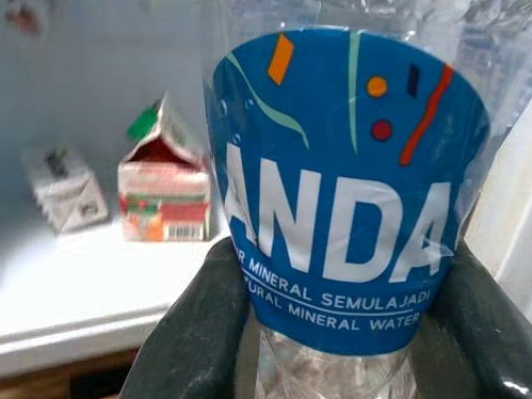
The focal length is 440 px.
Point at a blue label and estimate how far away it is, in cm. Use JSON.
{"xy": [349, 134], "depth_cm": 5.7}
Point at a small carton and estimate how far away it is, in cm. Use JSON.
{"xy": [163, 177], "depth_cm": 33.1}
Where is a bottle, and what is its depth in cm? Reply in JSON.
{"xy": [339, 107], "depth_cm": 5.6}
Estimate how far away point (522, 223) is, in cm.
26.5
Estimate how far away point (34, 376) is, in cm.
29.7
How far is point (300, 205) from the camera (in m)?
0.06
